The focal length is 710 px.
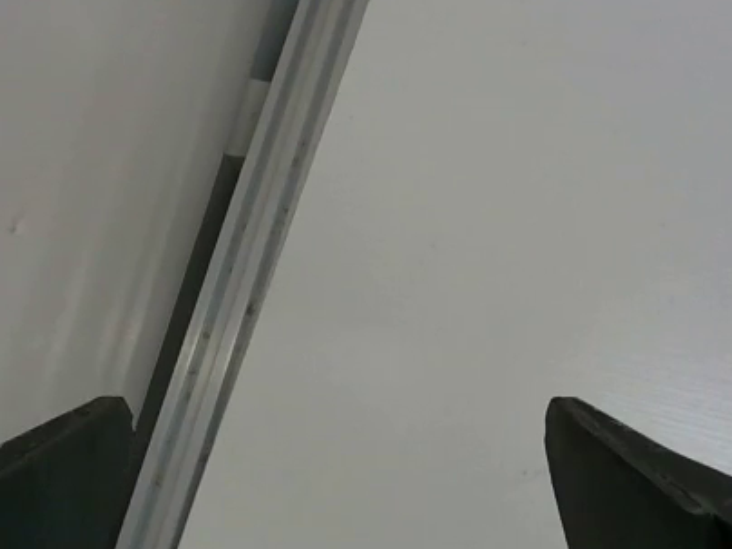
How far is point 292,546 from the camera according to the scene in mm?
435

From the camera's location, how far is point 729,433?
1.409ft

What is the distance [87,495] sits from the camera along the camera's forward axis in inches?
4.91

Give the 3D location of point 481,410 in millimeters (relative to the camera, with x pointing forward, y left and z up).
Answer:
(452, -74, -88)

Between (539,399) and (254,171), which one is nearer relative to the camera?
(539,399)

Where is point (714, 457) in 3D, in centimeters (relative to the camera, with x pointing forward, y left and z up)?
(42.5, -21.6, -11.3)

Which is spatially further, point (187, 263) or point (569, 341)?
point (187, 263)

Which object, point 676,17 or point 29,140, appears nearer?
point 29,140

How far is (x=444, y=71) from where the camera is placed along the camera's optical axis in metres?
0.543

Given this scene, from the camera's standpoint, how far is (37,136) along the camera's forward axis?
1.193 ft

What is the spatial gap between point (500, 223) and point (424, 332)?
0.094 meters

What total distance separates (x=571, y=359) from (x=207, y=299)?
0.864 feet

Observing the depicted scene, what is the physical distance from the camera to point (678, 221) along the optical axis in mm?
482

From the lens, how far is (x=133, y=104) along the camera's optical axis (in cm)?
45.1

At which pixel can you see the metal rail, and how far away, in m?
(252,234), 0.532 m

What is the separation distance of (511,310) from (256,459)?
0.196m

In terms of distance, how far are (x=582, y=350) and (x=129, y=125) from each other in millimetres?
321

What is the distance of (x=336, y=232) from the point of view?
508 millimetres
